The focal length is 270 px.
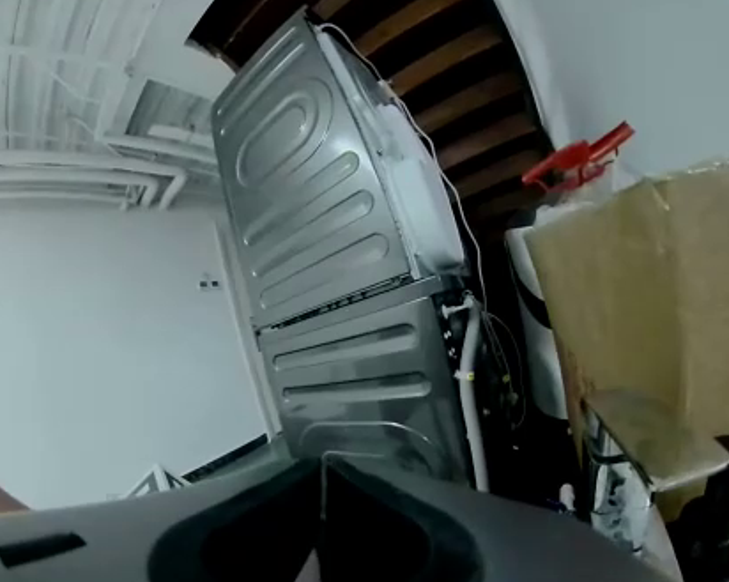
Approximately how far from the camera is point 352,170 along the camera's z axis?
0.526 meters

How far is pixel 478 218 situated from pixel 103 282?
9.139ft

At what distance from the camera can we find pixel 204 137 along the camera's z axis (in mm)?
1507

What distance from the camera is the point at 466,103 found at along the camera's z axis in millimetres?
1365

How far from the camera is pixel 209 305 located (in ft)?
6.558

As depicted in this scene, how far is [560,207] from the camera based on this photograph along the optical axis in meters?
0.354

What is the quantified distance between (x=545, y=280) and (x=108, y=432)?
225.1cm

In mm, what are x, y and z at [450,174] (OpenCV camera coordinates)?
(584, -786, 1753)

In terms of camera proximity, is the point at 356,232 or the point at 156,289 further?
the point at 156,289

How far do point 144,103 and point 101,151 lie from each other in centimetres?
43.8

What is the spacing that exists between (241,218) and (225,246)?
186.8cm

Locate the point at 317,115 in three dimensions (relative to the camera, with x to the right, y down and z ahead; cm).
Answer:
(-9.5, -40.2, 55.8)

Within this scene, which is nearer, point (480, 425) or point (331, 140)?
point (480, 425)

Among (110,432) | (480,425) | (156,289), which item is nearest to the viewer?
(480,425)

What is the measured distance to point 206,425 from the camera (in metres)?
1.655

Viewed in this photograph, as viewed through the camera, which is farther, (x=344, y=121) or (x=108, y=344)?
(x=108, y=344)

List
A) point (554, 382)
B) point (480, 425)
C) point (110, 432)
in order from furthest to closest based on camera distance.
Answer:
point (110, 432) → point (554, 382) → point (480, 425)

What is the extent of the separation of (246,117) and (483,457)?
101.3 centimetres

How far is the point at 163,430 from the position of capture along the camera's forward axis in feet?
4.574

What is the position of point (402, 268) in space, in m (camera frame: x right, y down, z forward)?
(0.069, -0.042, 0.489)

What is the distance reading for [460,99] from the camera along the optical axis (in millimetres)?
1375

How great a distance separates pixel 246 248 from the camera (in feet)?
2.263

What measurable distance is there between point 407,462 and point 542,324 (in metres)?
0.758
